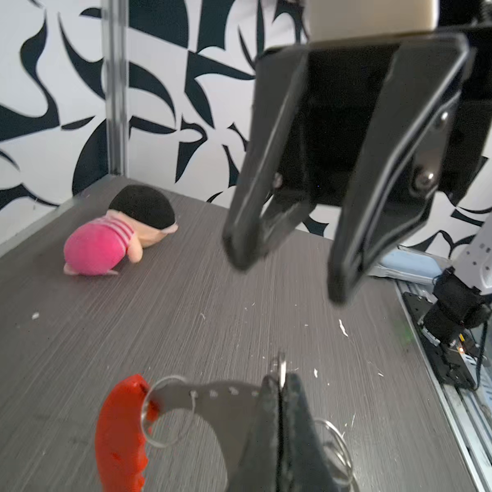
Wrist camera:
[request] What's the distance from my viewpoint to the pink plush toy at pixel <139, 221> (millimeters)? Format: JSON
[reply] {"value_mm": 466}
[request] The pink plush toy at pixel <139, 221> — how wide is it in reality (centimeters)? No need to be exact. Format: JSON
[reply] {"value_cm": 9}
